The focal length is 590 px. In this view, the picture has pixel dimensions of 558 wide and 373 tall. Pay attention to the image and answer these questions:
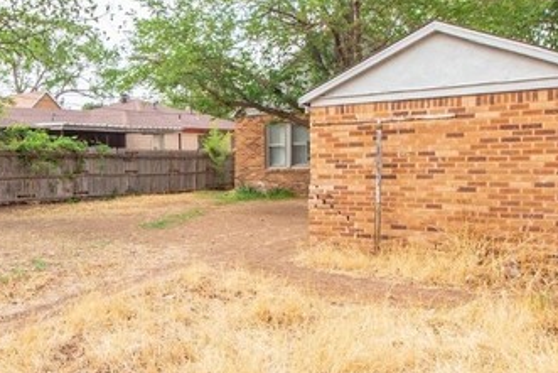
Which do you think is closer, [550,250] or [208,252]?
[550,250]

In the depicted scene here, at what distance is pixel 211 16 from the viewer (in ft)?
41.1

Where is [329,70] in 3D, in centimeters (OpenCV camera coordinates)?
(111, -267, 1372)

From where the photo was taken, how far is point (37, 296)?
19.5ft

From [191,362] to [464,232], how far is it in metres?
4.43

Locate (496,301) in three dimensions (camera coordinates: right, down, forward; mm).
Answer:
(1951, 1044, 5721)

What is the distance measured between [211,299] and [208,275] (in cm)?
90

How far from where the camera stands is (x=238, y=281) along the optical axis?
636cm

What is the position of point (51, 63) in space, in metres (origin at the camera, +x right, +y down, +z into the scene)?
(-5.03, -2.72, 12.39)

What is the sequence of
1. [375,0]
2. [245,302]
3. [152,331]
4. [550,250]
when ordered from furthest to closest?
[375,0] > [550,250] > [245,302] > [152,331]

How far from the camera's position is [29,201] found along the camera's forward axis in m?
16.2

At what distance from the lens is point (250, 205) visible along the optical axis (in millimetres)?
16205

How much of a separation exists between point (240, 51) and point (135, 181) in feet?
27.1

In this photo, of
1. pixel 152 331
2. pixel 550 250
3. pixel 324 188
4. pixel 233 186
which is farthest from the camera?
pixel 233 186

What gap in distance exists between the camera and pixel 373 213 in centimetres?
803

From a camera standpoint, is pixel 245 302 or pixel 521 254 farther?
pixel 521 254

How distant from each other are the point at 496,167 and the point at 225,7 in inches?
293

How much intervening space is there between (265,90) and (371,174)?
6.19m

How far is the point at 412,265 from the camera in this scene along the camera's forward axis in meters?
7.06

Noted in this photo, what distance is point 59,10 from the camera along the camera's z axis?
11.3m

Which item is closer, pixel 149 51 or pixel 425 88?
pixel 425 88

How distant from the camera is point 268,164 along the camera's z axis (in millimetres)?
19365

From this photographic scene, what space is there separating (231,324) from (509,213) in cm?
388
